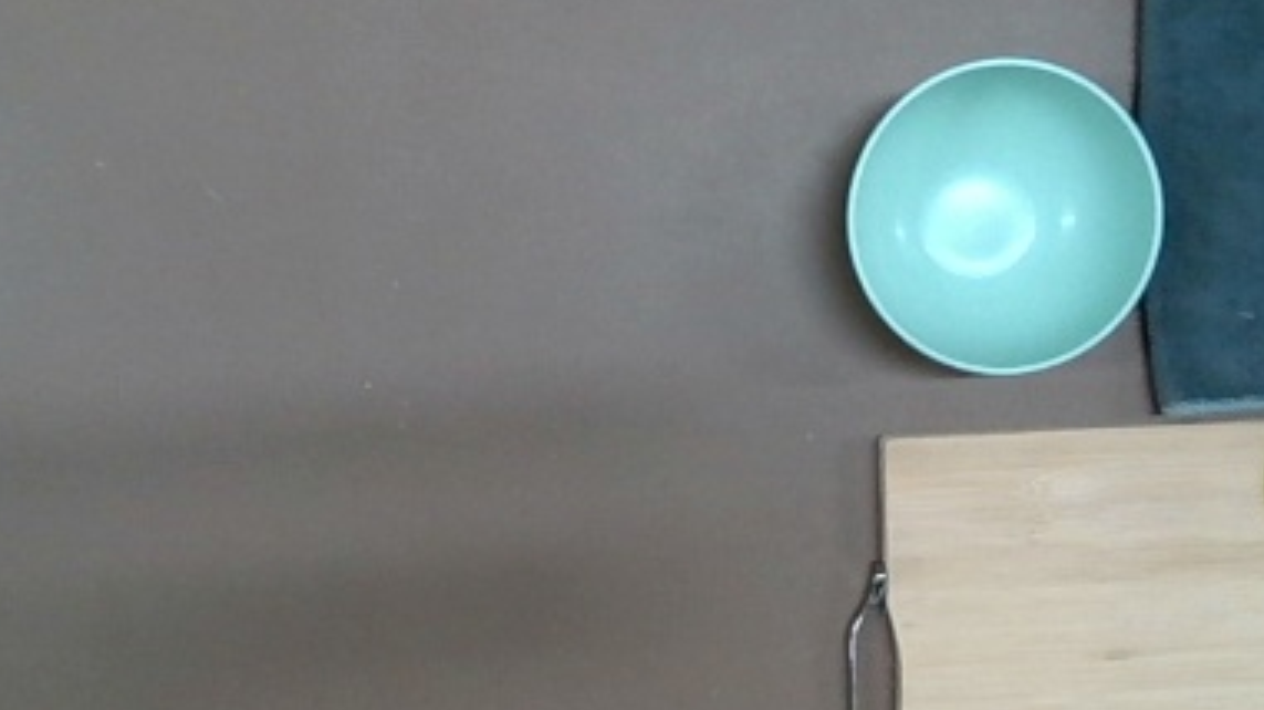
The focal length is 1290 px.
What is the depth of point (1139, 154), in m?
0.544
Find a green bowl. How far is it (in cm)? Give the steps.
Position in the image: (1003, 217)
Endpoints: (847, 217), (1159, 217)
Size in pixels = 1159 − 847 = 312 px
Actual size ≈ 13.2 cm
Distance from the camera = focal length × actual size / size in pixels = 1290 × 13.2 / 312 = 54.6 cm
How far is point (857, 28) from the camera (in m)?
0.589
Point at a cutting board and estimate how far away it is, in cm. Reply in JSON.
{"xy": [1142, 665], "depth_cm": 59.7}
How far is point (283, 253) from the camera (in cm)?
60.3
